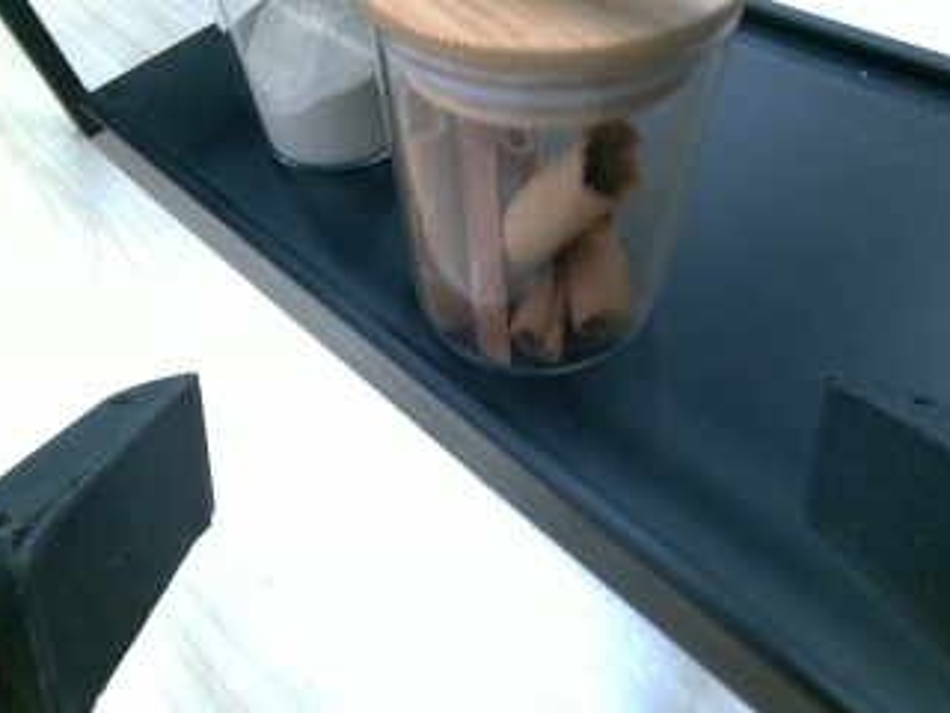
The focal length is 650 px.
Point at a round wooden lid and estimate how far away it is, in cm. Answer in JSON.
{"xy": [515, 37], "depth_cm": 9.1}
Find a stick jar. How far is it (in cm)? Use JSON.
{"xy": [550, 93], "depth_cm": 9.6}
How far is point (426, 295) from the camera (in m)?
0.161
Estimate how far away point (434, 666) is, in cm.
13.5
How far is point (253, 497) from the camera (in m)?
0.161
